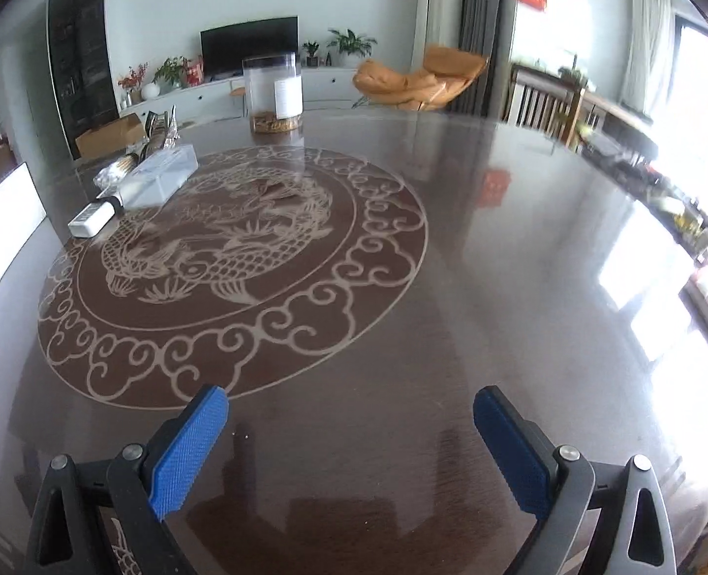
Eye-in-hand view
Any idea how far the point at column 469, row 66 is from the dark round table at column 491, row 269, in millimeters?
=> Around 2274 mm, point to point.
the camera and the dark round table at column 491, row 269 less than 500 mm apart? (Y/N)
=> Y.
Please compare the point at column 469, row 66 and the point at column 416, row 316 and say which is nearer to the camera.
=> The point at column 416, row 316 is closest.
Work out which of the point at column 375, row 67 and the point at column 532, row 501 is closer to the camera.
=> The point at column 532, row 501 is closer.
Depth of the point at column 329, row 465 from the viewer, in millimeters?
=> Looks like 112 mm.
Estimate the true distance between the point at column 264, row 488 and the point at column 410, row 50. (in millimeters)
=> It comes to 3237 mm.
